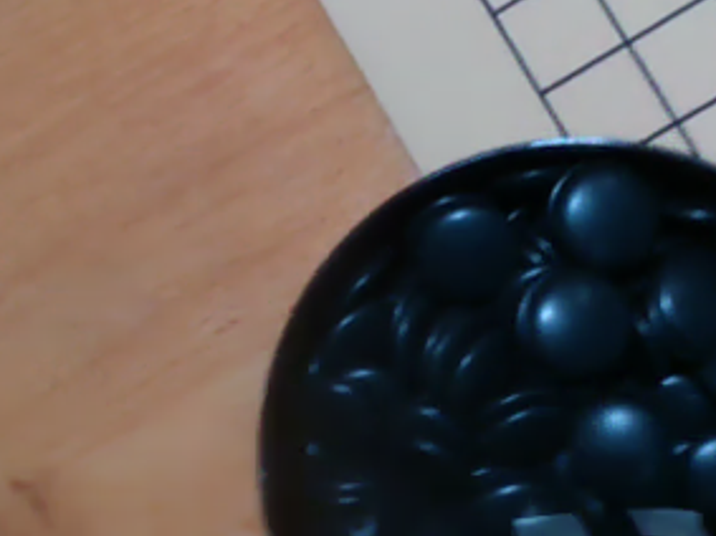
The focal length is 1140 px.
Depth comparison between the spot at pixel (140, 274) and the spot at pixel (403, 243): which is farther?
spot at pixel (140, 274)
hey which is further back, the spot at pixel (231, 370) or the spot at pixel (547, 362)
spot at pixel (231, 370)
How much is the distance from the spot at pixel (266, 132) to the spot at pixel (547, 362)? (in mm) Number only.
99
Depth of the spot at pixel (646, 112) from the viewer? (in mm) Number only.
264
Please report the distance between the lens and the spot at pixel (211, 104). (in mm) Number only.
287
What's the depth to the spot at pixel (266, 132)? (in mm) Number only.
284
